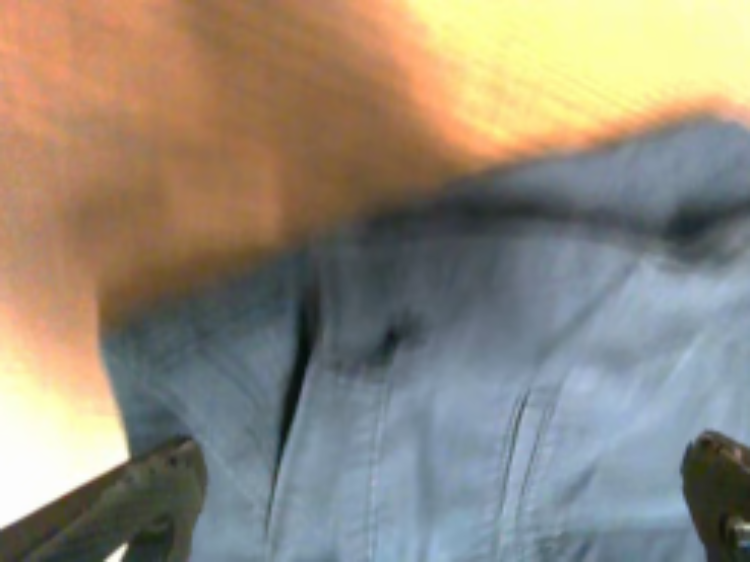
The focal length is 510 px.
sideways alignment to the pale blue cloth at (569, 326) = right 0.06 metres
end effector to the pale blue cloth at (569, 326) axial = 0.14 metres
